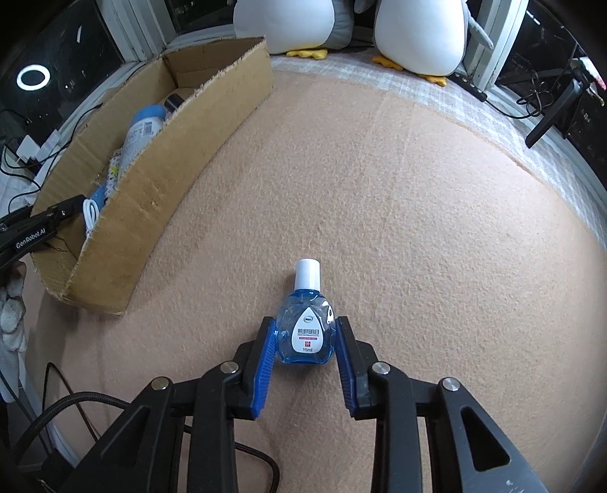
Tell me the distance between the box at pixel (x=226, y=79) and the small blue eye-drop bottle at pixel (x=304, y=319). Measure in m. 0.167
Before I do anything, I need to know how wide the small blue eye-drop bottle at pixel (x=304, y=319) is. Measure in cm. 2.7
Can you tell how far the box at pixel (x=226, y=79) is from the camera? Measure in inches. 4.8
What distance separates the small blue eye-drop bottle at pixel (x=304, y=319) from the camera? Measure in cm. 10.9
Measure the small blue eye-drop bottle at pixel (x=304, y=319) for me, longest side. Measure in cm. 5.5
